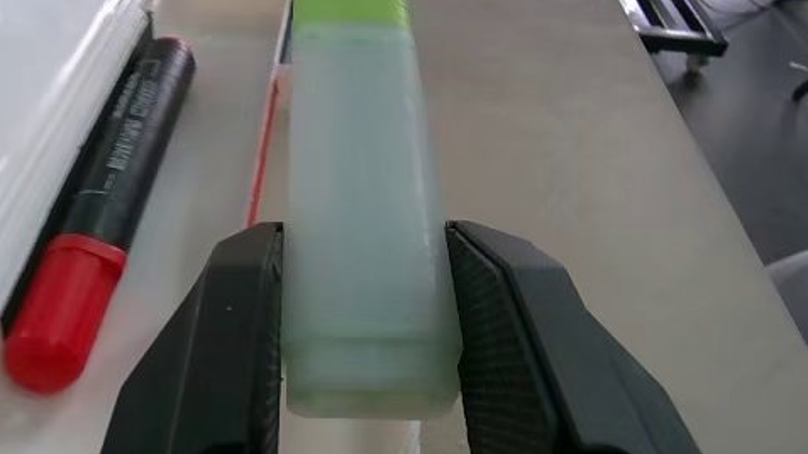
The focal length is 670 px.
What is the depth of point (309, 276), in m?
0.091
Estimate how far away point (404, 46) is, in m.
0.124
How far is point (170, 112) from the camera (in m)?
0.191
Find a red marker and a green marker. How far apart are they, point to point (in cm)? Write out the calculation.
Red marker: pixel (46, 346), depth ≈ 13.2 cm
Green marker: pixel (371, 321), depth ≈ 8.6 cm
Difference across the image ≈ 6.2 cm
Depth difference = 13.2 - 8.6 = 4.6 cm
Total distance = sqrt(difference across the image^2 + depth difference^2) = sqrt(6.2^2 + 4.6^2) = 7.7 cm
